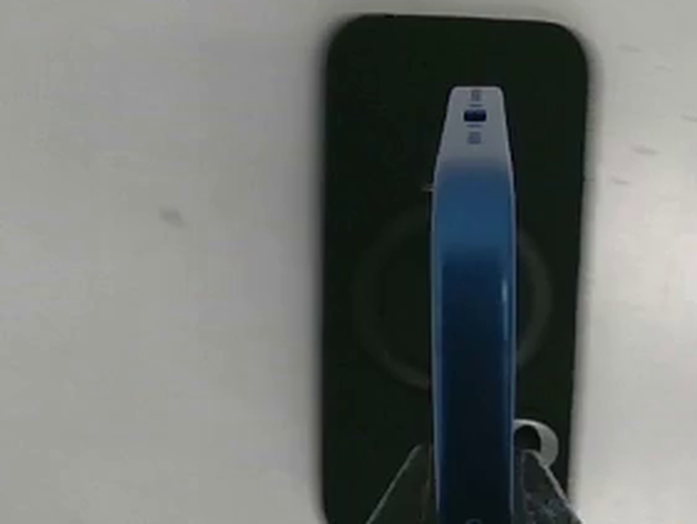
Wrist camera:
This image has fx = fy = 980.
Input: Would you say the spot at pixel (251, 85) sits under 20 cm away from the camera?
Output: No
Input: Looking at this photo, what's the depth of the spot at pixel (207, 510)?
Output: 29.2 cm
Input: What's the distance from my viewpoint to the spot at pixel (246, 502)?
Output: 29.0 cm
